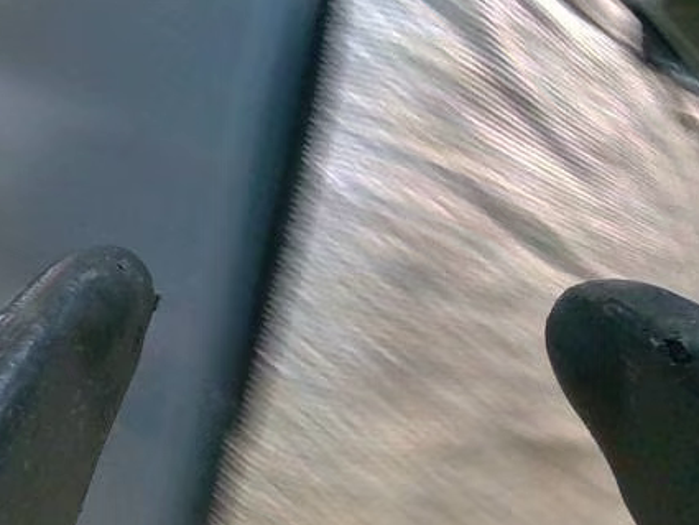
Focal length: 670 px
<question>Depth reading at the spot at pixel [127, 331]?</question>
<answer>Close to 9.1 cm.</answer>
<question>Please tell me the depth of the spot at pixel [43, 407] as seen from the camera.</question>
<answer>I'd say 6.4 cm.</answer>
<question>Give me the depth of the spot at pixel [642, 451].</question>
<answer>About 8.4 cm.</answer>
<question>which is nearer, the spot at pixel [64, 385] or the spot at pixel [592, 346]</question>
<answer>Going with the spot at pixel [64, 385].</answer>
